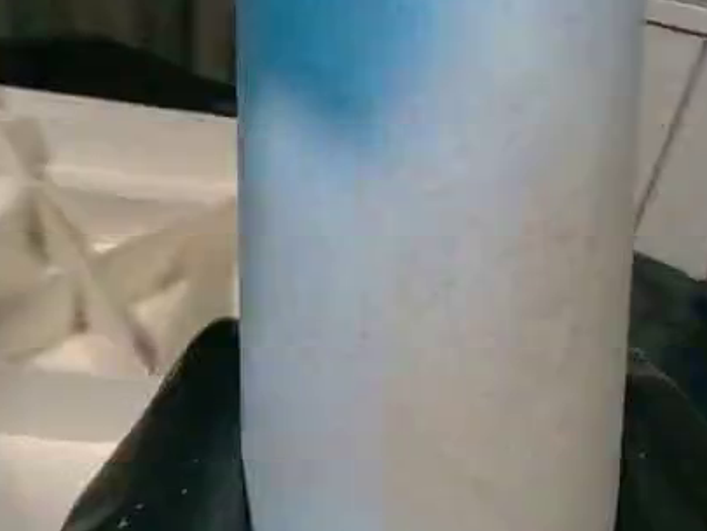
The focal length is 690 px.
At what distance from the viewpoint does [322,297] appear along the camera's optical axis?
0.223 ft

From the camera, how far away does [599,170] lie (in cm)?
7.0

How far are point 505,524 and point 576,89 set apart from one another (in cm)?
4.4

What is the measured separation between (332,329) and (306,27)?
29 mm

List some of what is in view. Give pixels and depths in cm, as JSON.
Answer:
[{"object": "leg", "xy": [442, 311], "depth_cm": 6.6}]

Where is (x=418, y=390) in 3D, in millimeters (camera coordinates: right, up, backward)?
(6, -12, -66)

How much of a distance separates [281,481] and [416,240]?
2.9cm

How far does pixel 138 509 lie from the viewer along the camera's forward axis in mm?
62

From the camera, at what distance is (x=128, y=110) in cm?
59.4

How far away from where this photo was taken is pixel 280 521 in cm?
7.2

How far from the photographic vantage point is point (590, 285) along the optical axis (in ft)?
0.231

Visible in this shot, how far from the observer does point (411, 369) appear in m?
0.066

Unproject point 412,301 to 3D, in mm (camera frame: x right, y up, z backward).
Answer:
(6, -3, -66)

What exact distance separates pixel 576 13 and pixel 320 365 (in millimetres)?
42

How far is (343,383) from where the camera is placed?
6.8 centimetres
